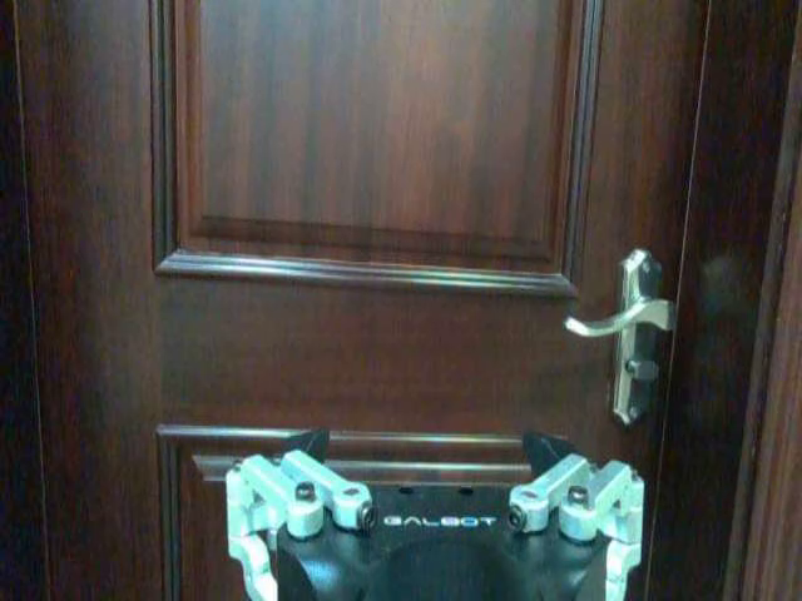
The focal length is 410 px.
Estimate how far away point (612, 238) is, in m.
0.420
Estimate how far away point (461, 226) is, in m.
0.403
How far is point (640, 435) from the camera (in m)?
0.445
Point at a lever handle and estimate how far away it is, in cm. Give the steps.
Position in the image: (658, 312)
Edge pixels: (564, 323), (674, 313)
Span in pixels = √((674 − 564)² + (323 − 313)²) = 110 px
Physical span ≈ 11.2 cm
Depth = focal length × physical span ÷ span in pixels = 410 × 11.2 ÷ 110 = 41.7 cm
